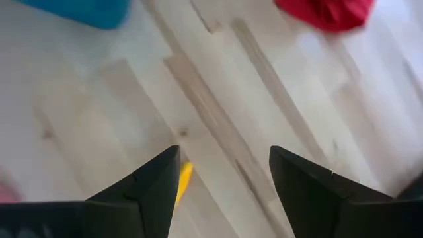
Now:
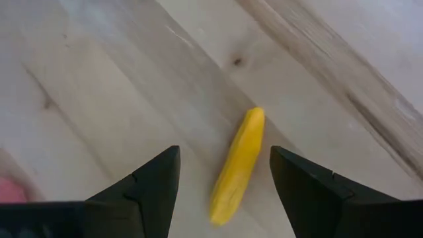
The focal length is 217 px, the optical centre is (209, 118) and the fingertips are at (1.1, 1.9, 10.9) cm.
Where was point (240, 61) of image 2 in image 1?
[185, 133]
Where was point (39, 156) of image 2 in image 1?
[32, 172]
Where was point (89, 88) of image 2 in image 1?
[84, 131]
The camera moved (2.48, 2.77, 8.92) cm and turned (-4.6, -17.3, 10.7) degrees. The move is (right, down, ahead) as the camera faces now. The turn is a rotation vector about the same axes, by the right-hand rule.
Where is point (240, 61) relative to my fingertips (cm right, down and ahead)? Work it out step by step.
Same point in image 1: (185, 133)
Lens distortion: small
Without the rotation = (185, 133) rotated by (4.6, 17.3, -10.7) degrees = (252, 114)
Disparity in y = 114 - 61 = 53 px
Pixels from centre = 114 - 118 = -4 px
Depth = (focal length * move down - pixels from centre * move ahead) / disparity = (217 * 2.77 - (-4) * 8.92) / 53 = (601.09 - (-35.68)) / 53 = 636.77 / 53 = 12.0 cm
Right of the camera = (x - centre x) * depth / focal length = (240 - 209) * 12.0 / 217 = 1.7 cm
Down from the camera = (y - centre y) * depth / focal length = (61 - 118) * 12.0 / 217 = -3.2 cm
From the fingertips = (right, down, depth) - fingertips = (1.7, -3.2, 12.0) - (1.1, 1.9, 10.9) = (0.6, -5.1, 1.1) cm
Between the fingers? no
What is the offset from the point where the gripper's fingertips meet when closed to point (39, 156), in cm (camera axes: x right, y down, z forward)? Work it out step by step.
Same point in image 1: (32, 172)
Lens distortion: small
Without the rotation = (32, 172) rotated by (4.6, 17.3, -10.7) degrees = (132, 168)
Disparity in x = 132 - 39 = 93 px
Pixels from centre = 132 - 209 = -77 px
Depth = (focal length * move right - pixels from centre * move ahead) / disparity = (217 * 2.48 - (-77) * 8.92) / 93 = (538.16 - (-686.84)) / 93 = 1225 / 93 = 13.2 cm
Right of the camera = (x - centre x) * depth / focal length = (39 - 209) * 13.2 / 217 = -10.3 cm
Down from the camera = (y - centre y) * depth / focal length = (156 - 118) * 13.2 / 217 = 2.3 cm
From the fingertips = (right, down, depth) - fingertips = (-10.3, 2.3, 13.2) - (1.1, 1.9, 10.9) = (-11.4, 0.4, 2.3) cm
Between the fingers? no
